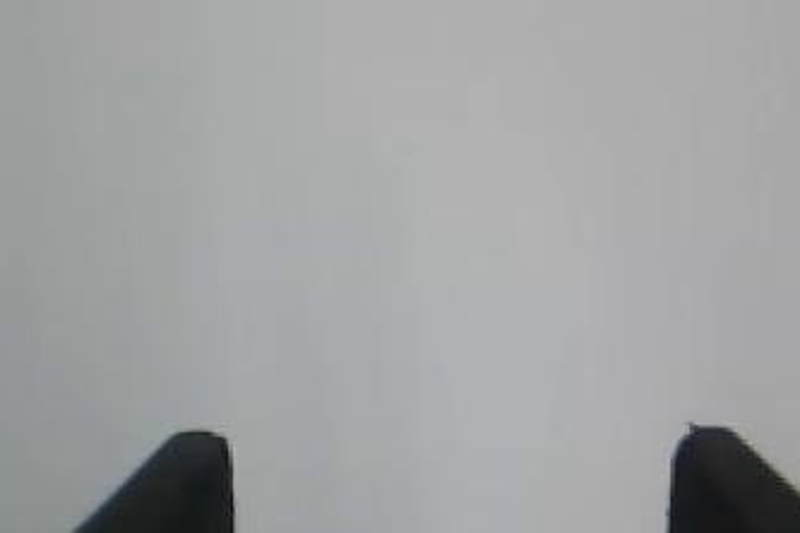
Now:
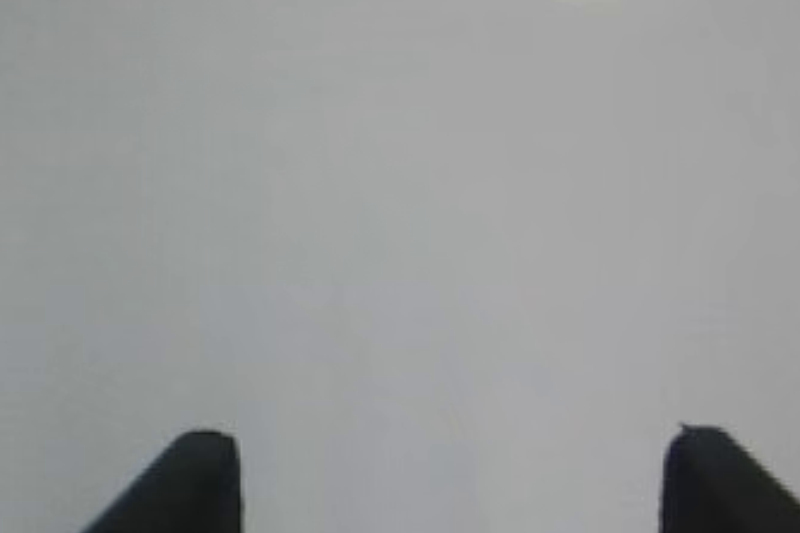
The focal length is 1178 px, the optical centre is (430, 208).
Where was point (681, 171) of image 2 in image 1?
[593, 21]
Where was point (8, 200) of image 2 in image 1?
out of view
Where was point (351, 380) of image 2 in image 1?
[261, 276]
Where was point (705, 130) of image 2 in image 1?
out of view
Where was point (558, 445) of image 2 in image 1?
[482, 325]
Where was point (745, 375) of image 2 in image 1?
[669, 235]
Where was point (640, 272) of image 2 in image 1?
[556, 134]
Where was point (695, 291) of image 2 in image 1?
[614, 150]
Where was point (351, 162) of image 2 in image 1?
[242, 36]
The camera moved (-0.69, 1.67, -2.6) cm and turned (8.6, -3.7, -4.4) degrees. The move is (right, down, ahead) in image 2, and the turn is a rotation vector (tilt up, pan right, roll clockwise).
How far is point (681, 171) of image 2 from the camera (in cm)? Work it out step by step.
In image 1: (593, 21)
Lens distortion: small
With the camera's turn undone = (593, 21) rotated by (-8.6, 3.7, 4.4) degrees = (676, 214)
Shift in y = 214 - 171 = 43 px
Pixels from centre = 214 - 208 = 6 px
Depth = (focal length × move down - pixels from centre × move ahead) / shift = (1178 × 1.67 - 6 × (-2.6)) / 43 = (1967.26 - (-15.6)) / 43 = 1982.86 / 43 = 46.1 cm
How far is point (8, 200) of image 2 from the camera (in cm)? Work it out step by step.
In image 1: out of view, so can't triangulate
Estimated depth ≈ 45.4 cm
